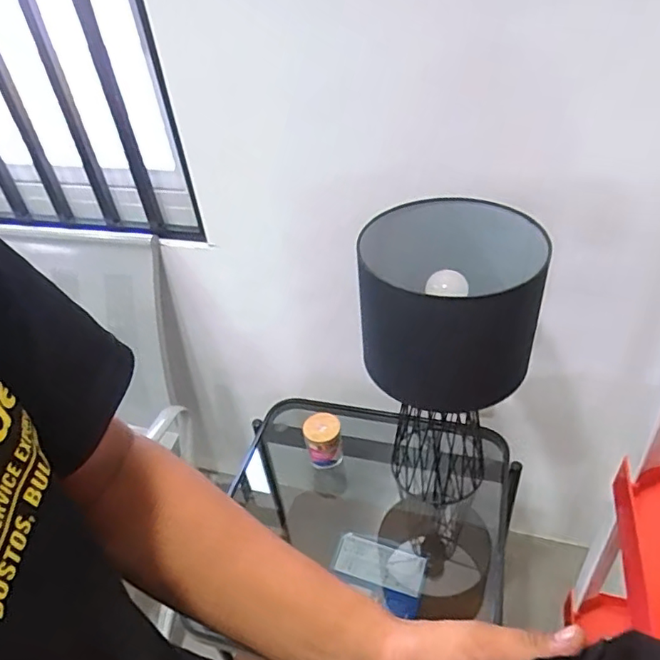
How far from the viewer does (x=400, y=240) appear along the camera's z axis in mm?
761

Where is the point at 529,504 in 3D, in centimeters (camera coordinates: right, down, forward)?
(49.9, 43.5, 134.4)

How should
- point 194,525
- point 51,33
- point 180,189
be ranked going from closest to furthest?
point 194,525 → point 51,33 → point 180,189

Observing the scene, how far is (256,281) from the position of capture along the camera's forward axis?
1.16 meters

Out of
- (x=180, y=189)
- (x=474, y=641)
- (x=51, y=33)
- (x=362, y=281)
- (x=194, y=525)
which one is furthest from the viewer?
(x=180, y=189)

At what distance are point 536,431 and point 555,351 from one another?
220 mm

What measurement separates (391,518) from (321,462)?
0.42m

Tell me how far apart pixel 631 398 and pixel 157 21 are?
109.9cm

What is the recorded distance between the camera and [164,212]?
3.988 ft

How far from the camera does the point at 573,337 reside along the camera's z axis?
1.05 metres

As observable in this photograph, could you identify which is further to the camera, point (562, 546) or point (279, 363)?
point (562, 546)

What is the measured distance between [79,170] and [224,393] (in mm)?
637

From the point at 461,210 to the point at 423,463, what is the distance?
52.2 centimetres

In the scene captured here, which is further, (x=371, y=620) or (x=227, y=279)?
(x=227, y=279)

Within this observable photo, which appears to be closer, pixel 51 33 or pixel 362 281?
pixel 362 281

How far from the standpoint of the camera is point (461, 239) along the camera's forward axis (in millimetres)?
771

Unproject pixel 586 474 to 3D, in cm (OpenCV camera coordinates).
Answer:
(56.8, 31.9, 118.9)

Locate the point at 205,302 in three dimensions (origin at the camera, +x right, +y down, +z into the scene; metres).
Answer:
(-0.294, -0.065, 1.272)

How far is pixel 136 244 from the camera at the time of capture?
1160 millimetres

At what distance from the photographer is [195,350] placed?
4.518ft

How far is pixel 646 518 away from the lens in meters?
0.63

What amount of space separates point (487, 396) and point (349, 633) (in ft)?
1.45

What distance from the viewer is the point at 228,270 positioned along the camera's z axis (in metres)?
1.17
